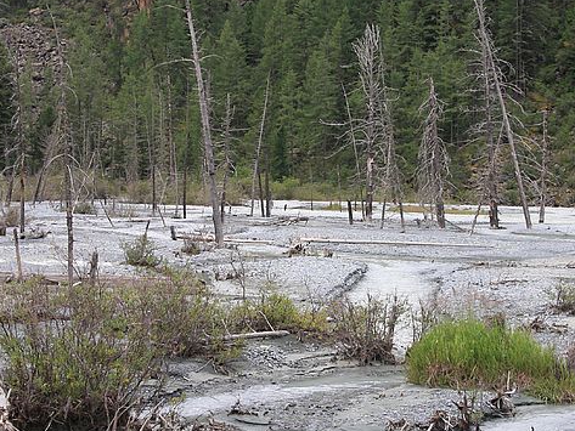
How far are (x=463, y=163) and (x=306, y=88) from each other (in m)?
13.6

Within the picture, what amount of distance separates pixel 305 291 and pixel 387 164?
21.3 metres

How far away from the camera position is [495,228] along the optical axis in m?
36.8

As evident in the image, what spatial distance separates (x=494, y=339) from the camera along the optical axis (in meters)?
11.1

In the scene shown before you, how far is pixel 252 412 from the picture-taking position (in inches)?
391

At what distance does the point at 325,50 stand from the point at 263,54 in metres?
8.09

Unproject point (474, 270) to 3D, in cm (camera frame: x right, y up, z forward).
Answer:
(427, -125, 2233)

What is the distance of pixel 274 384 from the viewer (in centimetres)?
1137

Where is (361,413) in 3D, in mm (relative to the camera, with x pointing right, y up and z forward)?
(749, -2003, 9886)

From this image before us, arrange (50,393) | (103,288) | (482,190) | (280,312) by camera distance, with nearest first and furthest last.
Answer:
(50,393), (103,288), (280,312), (482,190)

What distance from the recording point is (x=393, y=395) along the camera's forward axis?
34.4 ft

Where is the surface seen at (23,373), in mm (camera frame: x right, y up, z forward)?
(-2381, -1430, 8984)

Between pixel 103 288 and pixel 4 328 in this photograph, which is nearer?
pixel 4 328

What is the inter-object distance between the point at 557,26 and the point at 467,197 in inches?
1003

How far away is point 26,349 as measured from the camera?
9.50 metres

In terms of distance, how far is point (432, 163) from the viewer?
3586 cm

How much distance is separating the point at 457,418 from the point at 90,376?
3.46 metres

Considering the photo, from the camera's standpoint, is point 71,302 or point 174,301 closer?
point 71,302

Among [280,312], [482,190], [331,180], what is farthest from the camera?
[331,180]

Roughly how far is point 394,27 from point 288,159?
1369 cm

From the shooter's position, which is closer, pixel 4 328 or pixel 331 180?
pixel 4 328

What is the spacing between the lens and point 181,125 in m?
80.3

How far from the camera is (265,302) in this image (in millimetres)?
14249
